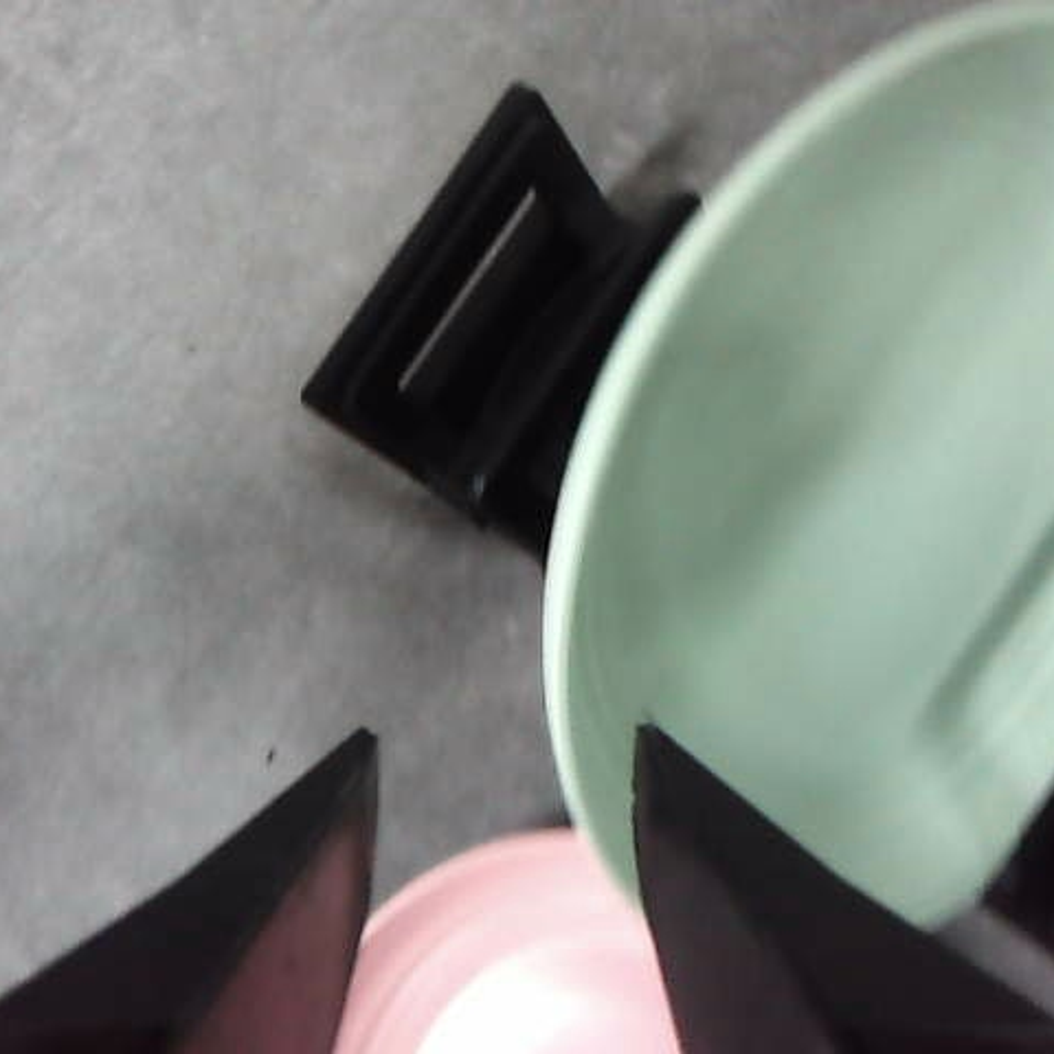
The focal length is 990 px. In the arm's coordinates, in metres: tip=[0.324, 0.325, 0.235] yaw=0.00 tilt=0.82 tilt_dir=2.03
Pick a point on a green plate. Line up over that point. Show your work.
Green plate: pixel (879, 486)
Spot straight below the gripper: (788, 831)
Error right in the image ≈ 0.041 m
Error up in the image ≈ 0.069 m
Image right, in the arm's axes = (cos(yaw), sin(yaw)) = (cos(0.00), sin(0.00)) = (1.000, 0.000)
Image up, in the arm's axes = (-sin(yaw), cos(yaw)) = (0.000, 1.000)
Move = error right · image right + error up · image up = 0.041 · (1.000, 0.000) + 0.069 · (0.000, 1.000) = (0.041, 0.069) m
Goal = tip + move = (0.324, 0.325) + (0.041, 0.069) = (0.365, 0.394) m
Length of the move = √(0.041² + 0.069²) = 0.080 m
Lined up before the move (within 0.02 m)? 0.080 ≥ 0.02, so no
